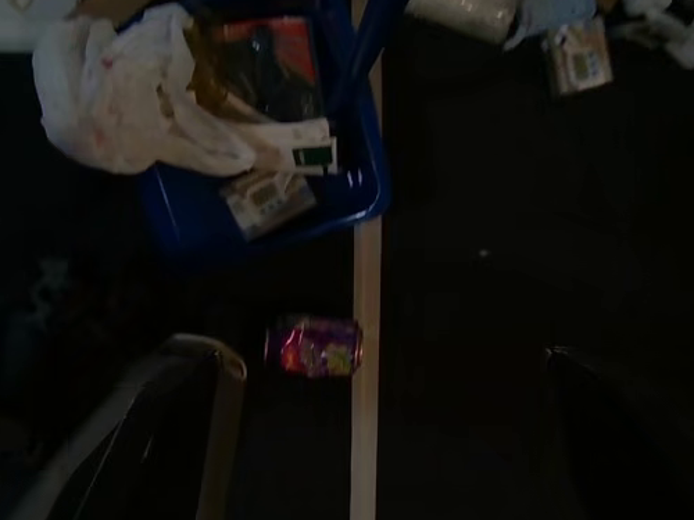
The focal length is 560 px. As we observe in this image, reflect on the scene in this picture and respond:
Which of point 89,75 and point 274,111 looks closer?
point 89,75

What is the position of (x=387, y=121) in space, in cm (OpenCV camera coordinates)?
(4.1, -13.7, 56.0)

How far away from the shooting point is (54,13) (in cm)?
50.6

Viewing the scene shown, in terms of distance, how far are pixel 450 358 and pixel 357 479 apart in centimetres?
16.1

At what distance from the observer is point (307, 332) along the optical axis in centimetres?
52.8

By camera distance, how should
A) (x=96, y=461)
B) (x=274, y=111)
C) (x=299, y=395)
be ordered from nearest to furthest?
(x=96, y=461) → (x=274, y=111) → (x=299, y=395)

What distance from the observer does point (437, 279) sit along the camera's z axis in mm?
577

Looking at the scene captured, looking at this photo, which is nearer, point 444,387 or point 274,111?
point 274,111

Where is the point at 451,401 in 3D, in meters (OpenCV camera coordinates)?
(0.110, 0.149, 0.591)

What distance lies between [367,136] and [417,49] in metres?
0.145

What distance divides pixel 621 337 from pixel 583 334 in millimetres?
42

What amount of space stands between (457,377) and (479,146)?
0.239 m

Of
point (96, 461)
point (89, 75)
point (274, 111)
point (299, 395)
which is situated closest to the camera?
point (96, 461)

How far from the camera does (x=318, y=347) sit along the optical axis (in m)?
0.527

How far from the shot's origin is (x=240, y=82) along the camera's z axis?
1.625ft

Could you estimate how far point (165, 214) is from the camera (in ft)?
1.761

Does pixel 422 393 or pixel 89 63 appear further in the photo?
pixel 422 393

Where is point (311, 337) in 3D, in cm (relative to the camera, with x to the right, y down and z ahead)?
(-3.3, 7.3, 52.8)

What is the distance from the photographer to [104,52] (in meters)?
0.434

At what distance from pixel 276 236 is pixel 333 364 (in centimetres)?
13.2

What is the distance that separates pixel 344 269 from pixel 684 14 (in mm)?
415

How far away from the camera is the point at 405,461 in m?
0.594

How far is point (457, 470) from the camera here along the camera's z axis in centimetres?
59.9
